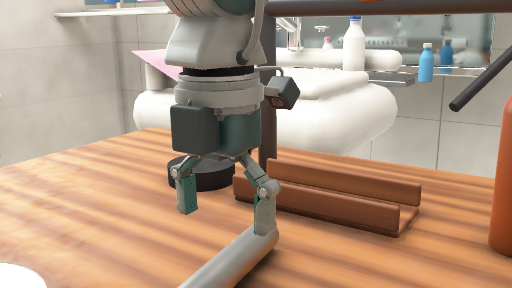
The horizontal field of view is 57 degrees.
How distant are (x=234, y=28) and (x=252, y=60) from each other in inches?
1.10

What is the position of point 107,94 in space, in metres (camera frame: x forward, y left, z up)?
(3.002, 0.942, 0.314)

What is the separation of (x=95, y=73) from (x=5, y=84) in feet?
1.851

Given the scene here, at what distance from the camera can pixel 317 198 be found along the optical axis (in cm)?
55.2

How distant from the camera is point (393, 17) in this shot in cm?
179.3

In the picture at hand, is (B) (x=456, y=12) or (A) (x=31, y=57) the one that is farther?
(A) (x=31, y=57)

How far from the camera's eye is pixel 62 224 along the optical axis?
56.7 cm

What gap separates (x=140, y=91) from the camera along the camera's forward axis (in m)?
2.988

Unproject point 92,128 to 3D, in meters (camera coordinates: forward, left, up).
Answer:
(2.940, 1.015, 0.096)

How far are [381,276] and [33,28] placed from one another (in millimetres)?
2585

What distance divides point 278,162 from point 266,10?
0.710 ft

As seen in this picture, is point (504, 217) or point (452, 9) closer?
point (504, 217)

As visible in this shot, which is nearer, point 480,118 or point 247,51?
point 247,51

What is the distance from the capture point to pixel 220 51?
33.4cm

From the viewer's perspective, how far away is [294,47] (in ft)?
4.711

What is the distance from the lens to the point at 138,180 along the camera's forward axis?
0.717m

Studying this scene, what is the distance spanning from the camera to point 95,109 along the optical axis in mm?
2940

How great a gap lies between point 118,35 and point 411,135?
6.252 ft

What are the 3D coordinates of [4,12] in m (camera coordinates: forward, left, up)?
(2.403, 1.277, 0.668)

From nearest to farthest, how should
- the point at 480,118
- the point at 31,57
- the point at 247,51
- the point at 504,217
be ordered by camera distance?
the point at 247,51 < the point at 504,217 < the point at 480,118 < the point at 31,57

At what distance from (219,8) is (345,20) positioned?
1.668 meters

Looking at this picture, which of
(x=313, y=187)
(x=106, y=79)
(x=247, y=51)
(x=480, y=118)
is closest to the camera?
(x=247, y=51)

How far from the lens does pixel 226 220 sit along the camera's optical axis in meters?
0.569
